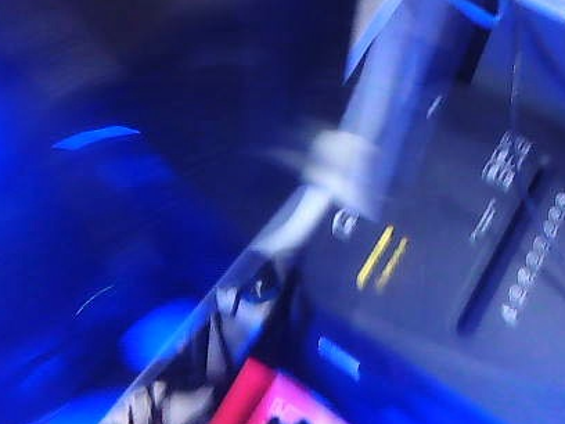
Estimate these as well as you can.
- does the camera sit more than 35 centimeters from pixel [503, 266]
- yes
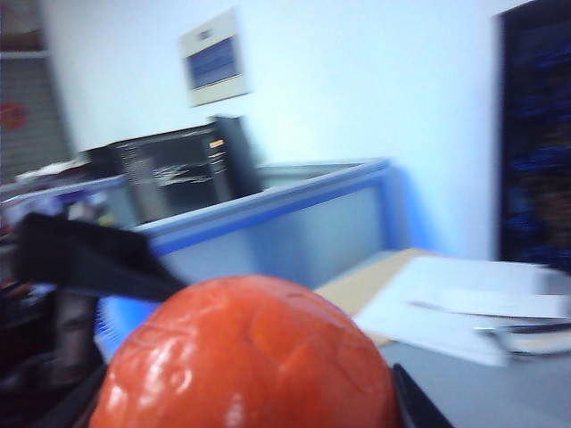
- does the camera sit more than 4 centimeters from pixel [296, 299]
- yes
